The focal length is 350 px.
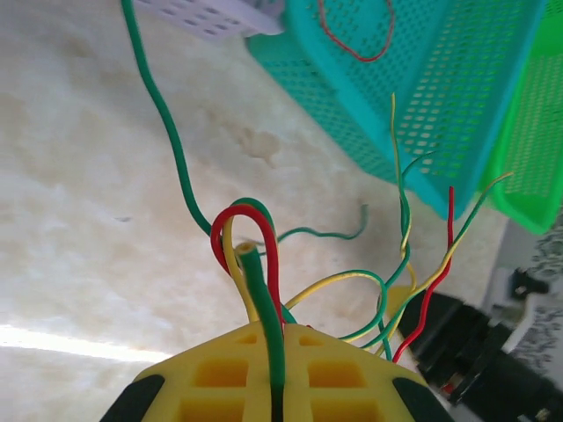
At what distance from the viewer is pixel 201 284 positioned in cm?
28.3

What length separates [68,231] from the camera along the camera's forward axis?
0.220 m

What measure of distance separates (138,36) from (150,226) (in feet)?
0.420

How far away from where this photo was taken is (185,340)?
0.922 feet

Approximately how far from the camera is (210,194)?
0.278 meters

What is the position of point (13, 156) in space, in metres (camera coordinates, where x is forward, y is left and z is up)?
(0.198, 0.151, 0.033)

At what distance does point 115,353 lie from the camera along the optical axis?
24.8 cm

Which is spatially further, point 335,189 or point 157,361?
point 335,189

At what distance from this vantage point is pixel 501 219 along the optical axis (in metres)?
0.661

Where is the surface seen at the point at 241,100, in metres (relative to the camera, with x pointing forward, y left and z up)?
(0.282, 0.028, 0.092)

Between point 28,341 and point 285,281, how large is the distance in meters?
0.207

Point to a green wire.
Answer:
[257,291]

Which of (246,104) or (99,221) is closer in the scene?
(99,221)

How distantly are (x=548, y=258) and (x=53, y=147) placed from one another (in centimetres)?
83.0

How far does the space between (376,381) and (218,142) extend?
23.9 cm

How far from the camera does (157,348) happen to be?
26.7cm

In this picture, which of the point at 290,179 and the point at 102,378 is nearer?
the point at 102,378

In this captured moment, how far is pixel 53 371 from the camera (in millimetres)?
225
